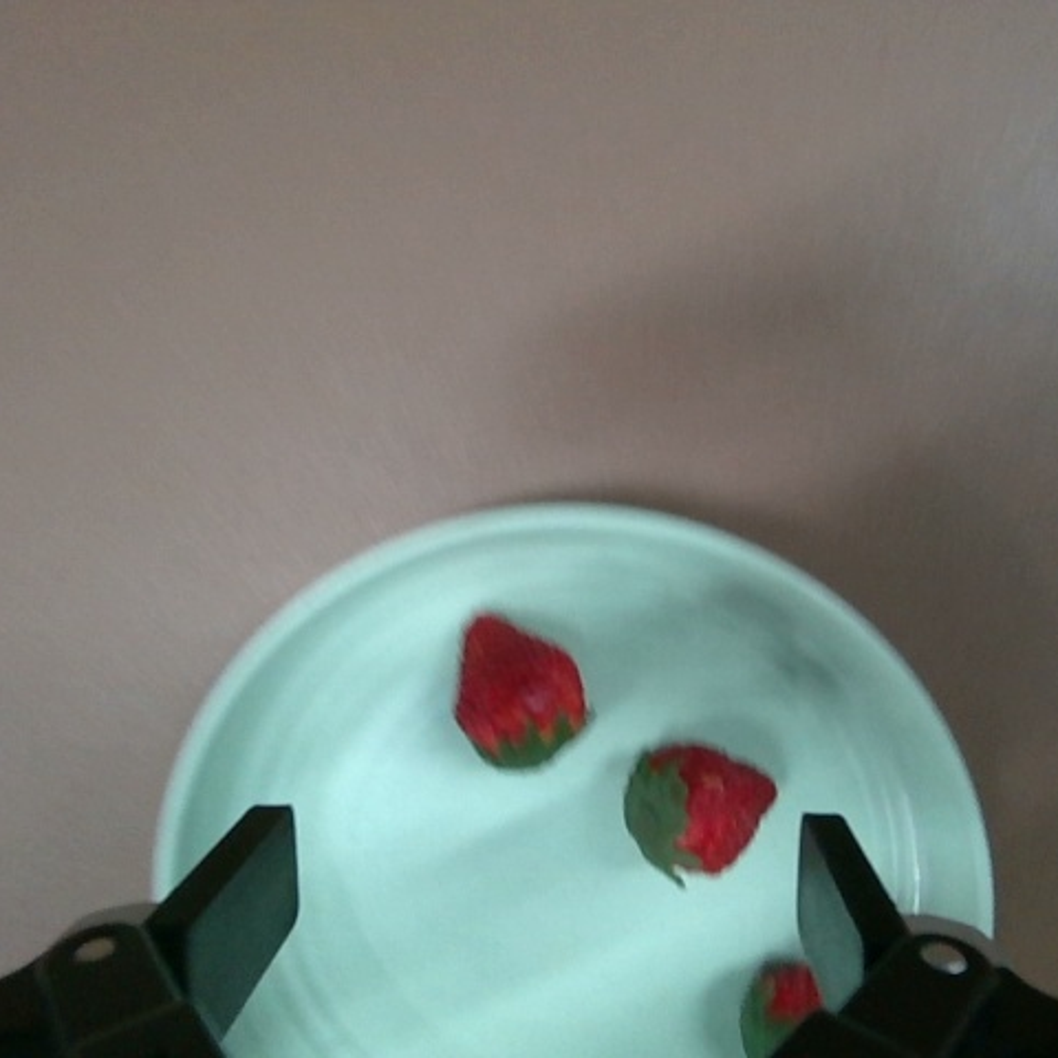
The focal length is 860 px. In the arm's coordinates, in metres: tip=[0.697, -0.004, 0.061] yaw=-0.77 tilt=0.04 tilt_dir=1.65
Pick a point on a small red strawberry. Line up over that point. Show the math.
Small red strawberry: at (521, 706)
Spot straight below the gripper: (571, 767)
Gap right in the image ≈ -0.010 m
Gap up in the image ≈ 0.023 m
Image right, in the arm's axes = (cos(yaw), sin(yaw)) = (cos(-0.77), sin(-0.77)) = (0.718, -0.696)
Image up, in the arm's axes = (-sin(yaw), cos(yaw)) = (0.696, 0.718)
Move = gap right · image right + gap up · image up = -0.010 · (0.718, -0.696) + 0.023 · (0.696, 0.718) = (0.009, 0.023) m
Goal = tip + move = (0.697, -0.004) + (0.009, 0.023) = (0.706, 0.019) m
Distance to move = √(0.009² + 0.023²) = 0.025 m
Lined up before the move (within 0.02 m)? 0.025 ≥ 0.02, so no
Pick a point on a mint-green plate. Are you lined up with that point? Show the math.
Mint-green plate: at (488, 915)
Spot straight below the gripper: (571, 767)
Gap right in the image ≈ -0.024 m
Gap up in the image ≈ -0.040 m
Image right, in the arm's axes = (cos(yaw), sin(yaw)) = (cos(-0.77), sin(-0.77)) = (0.718, -0.696)
Image up, in the arm's axes = (-sin(yaw), cos(yaw)) = (0.696, 0.718)
Move = gap right · image right + gap up · image up = -0.024 · (0.718, -0.696) + (-0.040) · (0.696, 0.718) = (-0.045, -0.012) m
Goal = tip + move = (0.697, -0.004) + (-0.045, -0.012) = (0.652, -0.016) m
Distance to move = √((-0.045)² + (-0.012)²) = 0.047 m
Lined up (within 0.02 m)? 0.047 ≥ 0.02, so no
